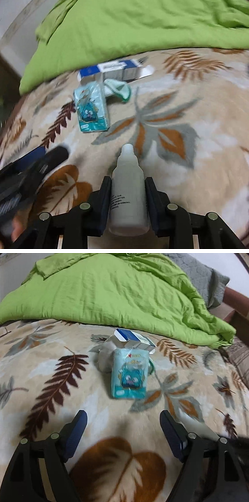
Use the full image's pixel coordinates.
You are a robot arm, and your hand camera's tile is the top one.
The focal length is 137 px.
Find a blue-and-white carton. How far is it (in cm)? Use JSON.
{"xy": [111, 69], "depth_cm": 20.6}
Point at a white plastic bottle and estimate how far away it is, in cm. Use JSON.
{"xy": [127, 167], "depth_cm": 11.5}
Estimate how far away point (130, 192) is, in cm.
9.8
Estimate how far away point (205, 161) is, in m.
0.132
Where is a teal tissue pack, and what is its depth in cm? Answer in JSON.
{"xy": [91, 109], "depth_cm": 19.8}
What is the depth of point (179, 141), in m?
0.158
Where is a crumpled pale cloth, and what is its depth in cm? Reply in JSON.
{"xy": [119, 89], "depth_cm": 20.8}
